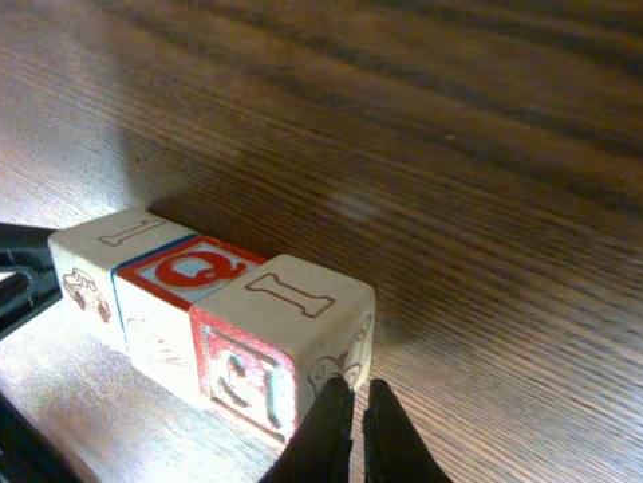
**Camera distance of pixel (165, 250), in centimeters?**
12.5 centimeters

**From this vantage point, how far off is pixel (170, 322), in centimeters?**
10.4 centimeters

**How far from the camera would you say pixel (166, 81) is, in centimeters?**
12.3 centimeters

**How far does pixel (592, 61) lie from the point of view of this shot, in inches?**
2.5 inches

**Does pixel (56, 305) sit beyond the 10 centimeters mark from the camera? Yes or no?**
yes

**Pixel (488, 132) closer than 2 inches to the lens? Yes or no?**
no

